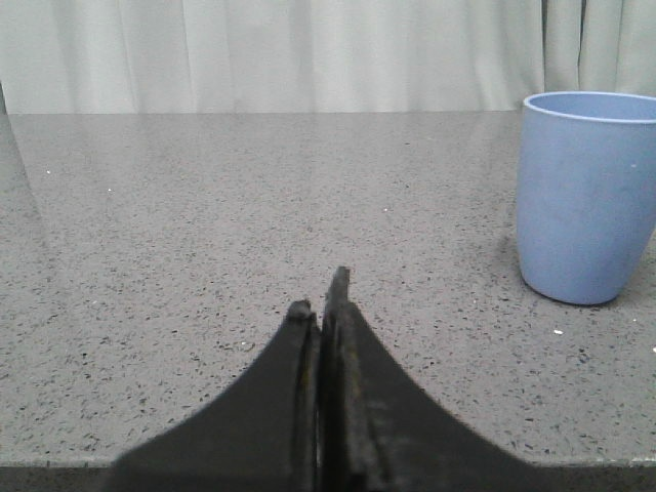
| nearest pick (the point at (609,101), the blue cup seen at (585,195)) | The blue cup seen at (585,195) |
